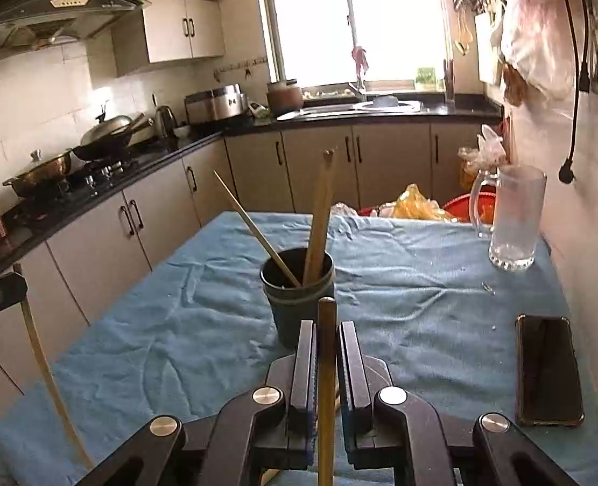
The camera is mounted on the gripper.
The additional distance from the camera to the spot at pixel x=175, y=184, beyond the spot at pixel x=264, y=278, is 3.6 feet.
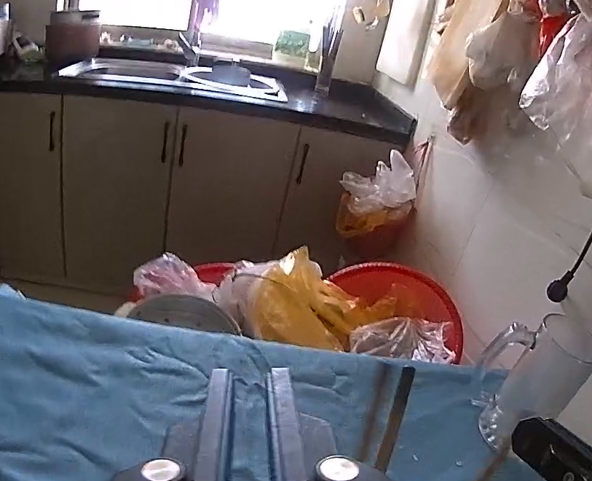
The additional distance from the camera to the spot at pixel x=148, y=194, beyond the spot at pixel x=563, y=82, is 2.8 feet.
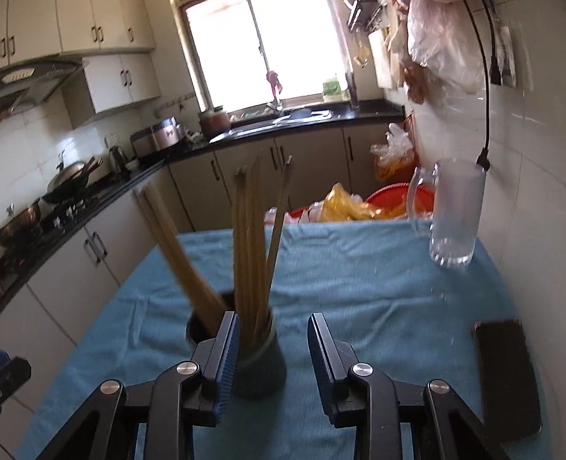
The additional distance from the camera to the spot at pixel x=154, y=53, beyond the spot at pixel x=155, y=440, is 5.1 feet.
